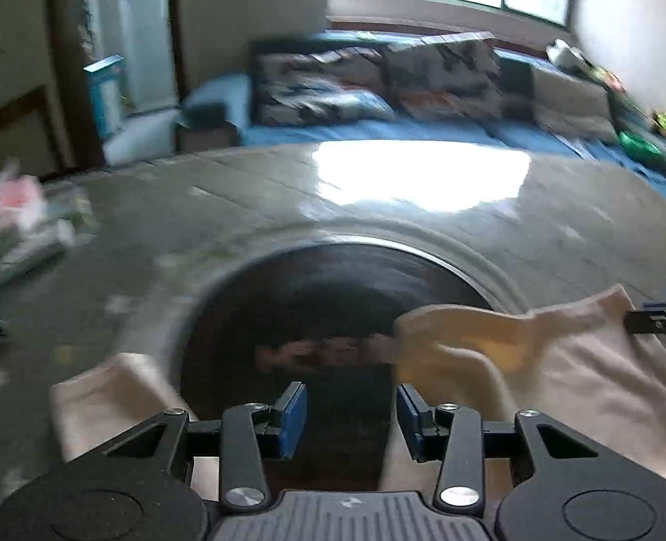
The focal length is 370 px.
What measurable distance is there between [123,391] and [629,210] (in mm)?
609

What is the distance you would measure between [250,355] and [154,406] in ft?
0.224

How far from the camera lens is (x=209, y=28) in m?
1.613

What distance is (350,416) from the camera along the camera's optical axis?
184 mm

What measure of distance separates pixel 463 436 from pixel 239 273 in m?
0.228

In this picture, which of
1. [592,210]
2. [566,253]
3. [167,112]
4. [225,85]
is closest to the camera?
[566,253]

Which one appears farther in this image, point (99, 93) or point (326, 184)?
point (99, 93)

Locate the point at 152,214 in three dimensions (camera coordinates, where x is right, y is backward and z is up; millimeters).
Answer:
(-190, -350, 62)

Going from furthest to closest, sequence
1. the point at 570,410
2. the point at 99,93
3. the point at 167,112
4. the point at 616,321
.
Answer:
1. the point at 167,112
2. the point at 99,93
3. the point at 616,321
4. the point at 570,410

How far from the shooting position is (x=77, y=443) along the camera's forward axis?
0.530 feet

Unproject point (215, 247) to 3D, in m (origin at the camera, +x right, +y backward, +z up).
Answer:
(-0.101, -0.304, 0.021)

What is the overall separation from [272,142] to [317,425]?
130.3cm

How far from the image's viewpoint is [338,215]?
33.9cm

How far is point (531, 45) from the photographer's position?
6.610ft

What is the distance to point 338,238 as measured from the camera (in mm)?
311

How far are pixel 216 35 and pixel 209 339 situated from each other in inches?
80.60

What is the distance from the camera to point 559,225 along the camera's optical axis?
0.341 meters

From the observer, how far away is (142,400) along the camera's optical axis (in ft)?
0.613

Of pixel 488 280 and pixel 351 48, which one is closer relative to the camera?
pixel 488 280

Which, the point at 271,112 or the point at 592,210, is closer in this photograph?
the point at 592,210

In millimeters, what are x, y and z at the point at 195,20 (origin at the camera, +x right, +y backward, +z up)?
(-766, -1565, 1405)

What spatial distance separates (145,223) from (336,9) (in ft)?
8.061

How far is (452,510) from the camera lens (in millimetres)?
53
